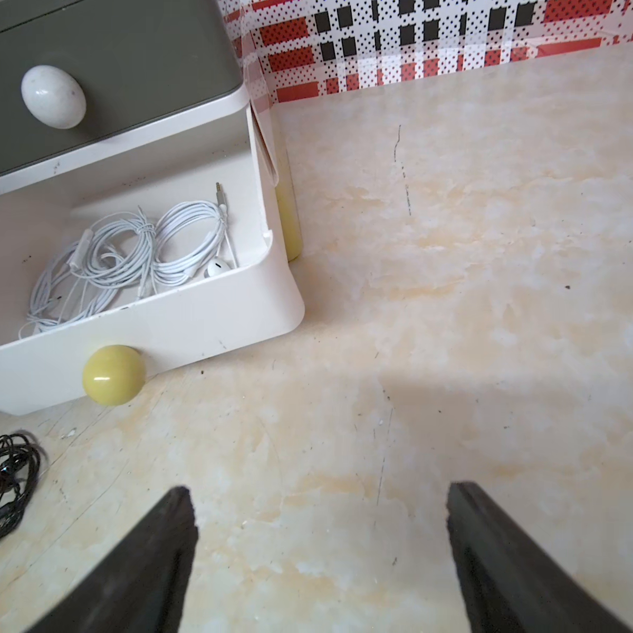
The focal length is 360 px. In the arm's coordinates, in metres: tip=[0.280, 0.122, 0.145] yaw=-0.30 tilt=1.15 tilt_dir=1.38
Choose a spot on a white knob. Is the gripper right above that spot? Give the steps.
White knob: at (49, 88)
Going straight down, the gripper lands at: (376, 567)
Offset right in the image: about -0.135 m
Offset up in the image: about 0.182 m
Image right, in the arm's axes = (cos(yaw), sin(yaw)) = (cos(-0.30), sin(-0.30)) = (0.955, -0.296)
Image up, in the arm's axes = (-sin(yaw), cos(yaw)) = (0.296, 0.955)
Move = offset right * image right + offset up * image up = -0.135 * (0.955, -0.296) + 0.182 * (0.296, 0.955) = (-0.075, 0.214) m
Goal = tip + move = (0.280, 0.122) + (-0.075, 0.214) = (0.205, 0.336) m
Distance to move = sqrt((-0.075)^2 + 0.214^2) = 0.227 m
Lined up (within 0.02 m)? 0.227 >= 0.02, so no
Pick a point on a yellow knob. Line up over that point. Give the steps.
Yellow knob: at (116, 370)
Going straight down, the gripper lands at: (376, 567)
Offset right in the image: about -0.110 m
Offset up in the image: about 0.068 m
Image right, in the arm's axes = (cos(yaw), sin(yaw)) = (cos(-0.30), sin(-0.30)) = (0.955, -0.296)
Image up, in the arm's axes = (-sin(yaw), cos(yaw)) = (0.296, 0.955)
Move = offset right * image right + offset up * image up = -0.110 * (0.955, -0.296) + 0.068 * (0.296, 0.955) = (-0.085, 0.098) m
Goal = tip + move = (0.280, 0.122) + (-0.085, 0.098) = (0.195, 0.220) m
Distance to move = sqrt((-0.085)^2 + 0.098^2) = 0.130 m
Lined up to begin with (within 0.02 m)? 0.130 >= 0.02, so no
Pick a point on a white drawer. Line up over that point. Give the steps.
White drawer: at (165, 179)
Going straight down, the gripper lands at: (376, 567)
Offset right in the image: about -0.149 m
Offset up in the image: about 0.258 m
Image right, in the arm's axes = (cos(yaw), sin(yaw)) = (cos(-0.30), sin(-0.30)) = (0.955, -0.296)
Image up, in the arm's axes = (-sin(yaw), cos(yaw)) = (0.296, 0.955)
Move = offset right * image right + offset up * image up = -0.149 * (0.955, -0.296) + 0.258 * (0.296, 0.955) = (-0.066, 0.290) m
Goal = tip + move = (0.280, 0.122) + (-0.066, 0.290) = (0.214, 0.412) m
Distance to move = sqrt((-0.066)^2 + 0.290^2) = 0.297 m
Lined up to begin with (within 0.02 m)? 0.297 >= 0.02, so no
